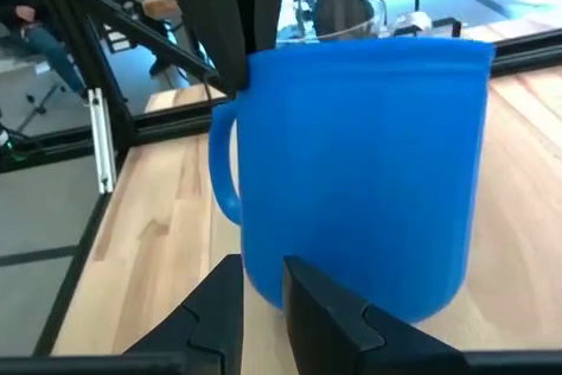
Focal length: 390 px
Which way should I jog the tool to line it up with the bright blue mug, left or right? right
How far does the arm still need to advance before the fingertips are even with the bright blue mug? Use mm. approximately 16 millimeters
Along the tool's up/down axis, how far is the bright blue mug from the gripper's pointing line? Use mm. 42 millimeters up
